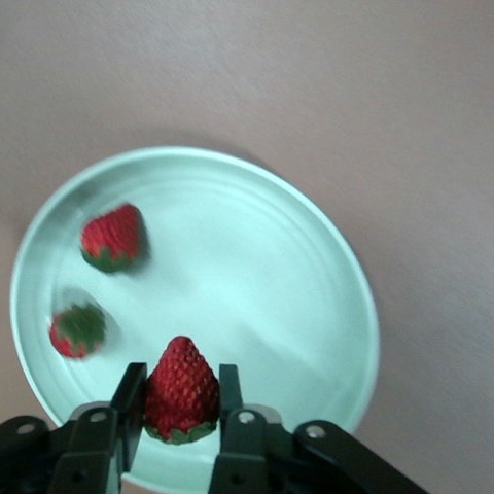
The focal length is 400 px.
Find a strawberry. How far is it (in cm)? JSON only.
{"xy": [181, 412], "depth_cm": 13.7}
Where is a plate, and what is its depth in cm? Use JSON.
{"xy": [248, 272], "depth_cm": 21.9}
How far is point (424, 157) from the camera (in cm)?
19.2
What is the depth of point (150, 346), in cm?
24.2
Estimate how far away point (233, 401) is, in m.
0.130
